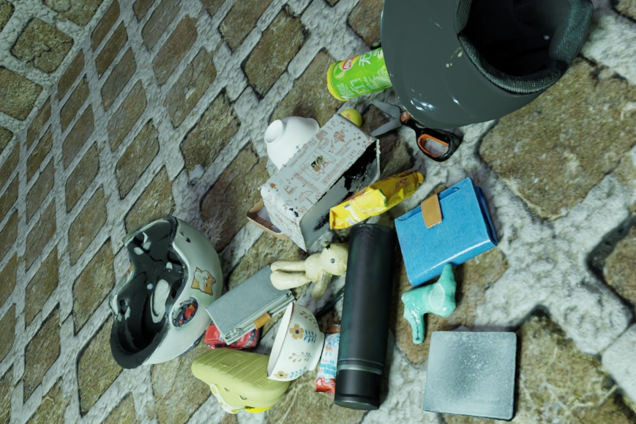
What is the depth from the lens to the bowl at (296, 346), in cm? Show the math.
Edges: (306, 308), (283, 381)
Real span across the view ≈ 11.2 cm
Apparent span = √((306 - 283)² + (381 - 308)²) = 77 px
Focal length ≈ 670 px
Distance from the camera = focal length × real span / apparent span = 670 × 11.2 / 77 = 97.5 cm
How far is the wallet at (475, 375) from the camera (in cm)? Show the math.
Edges: (426, 375), (515, 375)
Real span across the view ≈ 10.5 cm
Apparent span = 515 - 426 = 89 px
Distance from the camera = focal length × real span / apparent span = 670 × 10.5 / 89 = 79.0 cm
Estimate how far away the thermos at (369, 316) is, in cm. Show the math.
Edges: (375, 223), (357, 409)
Real span across the view ≈ 25.7 cm
Apparent span = √((375 - 357)² + (409 - 223)²) = 187 px
Distance from the camera = focal length × real span / apparent span = 670 × 25.7 / 187 = 92.1 cm
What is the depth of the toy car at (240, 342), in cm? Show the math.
Edges: (204, 335), (259, 340)
Real span across the view ≈ 9.4 cm
Apparent span = √((259 - 204)² + (340 - 335)²) = 55 px
Distance from the camera = focal length × real span / apparent span = 670 × 9.4 / 55 = 114.5 cm
